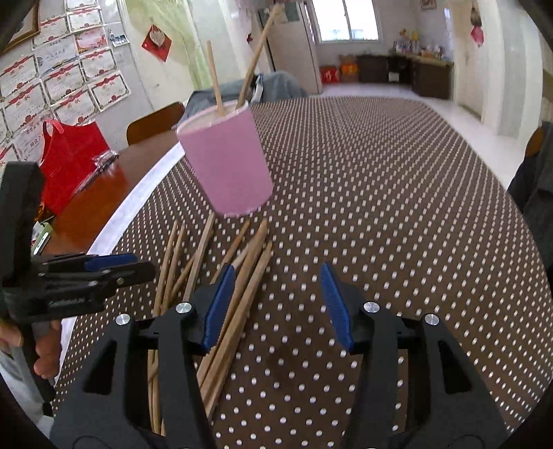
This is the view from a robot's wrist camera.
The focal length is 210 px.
- the spot at pixel [193, 316] depth estimate: 72 millimetres.
- the spot at pixel [311, 335] distance from viewpoint: 126 millimetres.
- the spot at pixel [197, 318] camera distance: 73 millimetres.
- camera range to the spot at pixel [178, 70]: 1364 millimetres.
- nearer the camera, the spot at pixel [202, 83] or the spot at pixel [454, 209]: The spot at pixel [454, 209].
- the spot at pixel [111, 154] distance from viewpoint: 648 millimetres.
- line length the spot at pixel [454, 209] to the spot at pixel [311, 335]: 188 millimetres.
